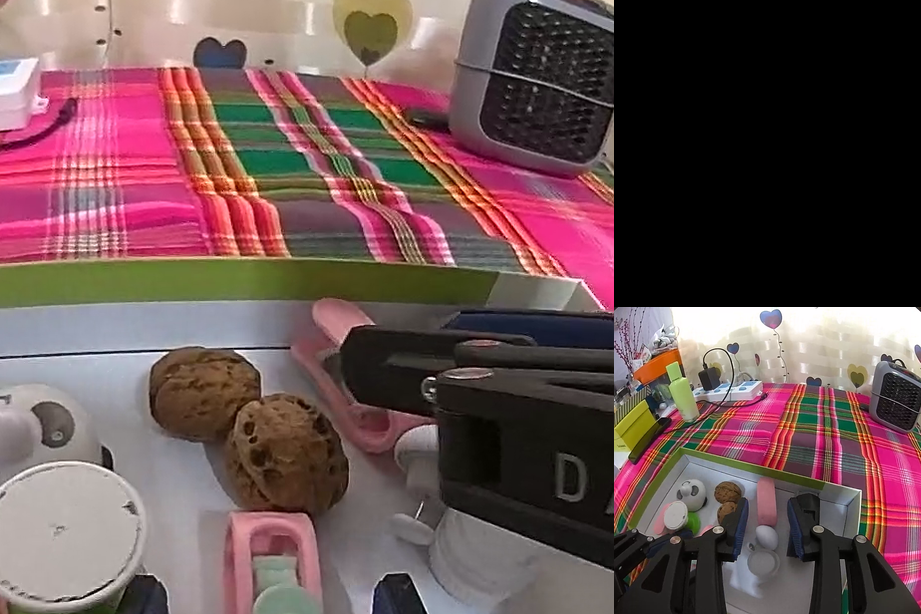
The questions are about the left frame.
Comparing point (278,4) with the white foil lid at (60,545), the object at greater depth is point (278,4).
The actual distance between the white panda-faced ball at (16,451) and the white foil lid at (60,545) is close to 3.6 cm.
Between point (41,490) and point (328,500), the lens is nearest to point (41,490).
